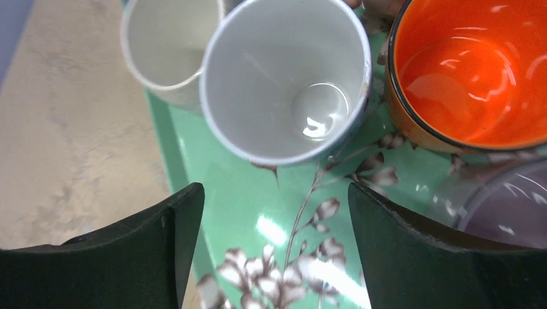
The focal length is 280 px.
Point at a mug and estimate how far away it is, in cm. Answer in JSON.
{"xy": [286, 80], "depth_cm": 20.3}
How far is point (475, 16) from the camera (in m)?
0.148
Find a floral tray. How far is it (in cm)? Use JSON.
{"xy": [276, 257], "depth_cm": 23.6}
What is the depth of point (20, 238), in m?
0.354
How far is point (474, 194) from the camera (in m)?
0.117
